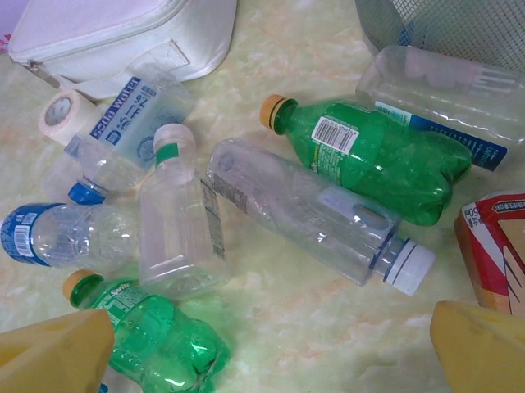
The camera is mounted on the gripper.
[request] Would a stick that only spans the distance from the camera to the blue cap @ 80,194 be long enough to touch the green bottle @ 405,168 from the camera?
[reply] yes
[request] If you edit the photo so the blue-capped bottle @ 104,161 and the green bottle @ 405,168 trade places, would the green bottle @ 405,168 then be on the left or right of the blue-capped bottle @ 104,161?
[reply] left
[request] Which side of the blue cap @ 80,194 needs a block so the green bottle @ 405,168 can't slide sideways into it, right or left, from the camera's view?
[reply] right
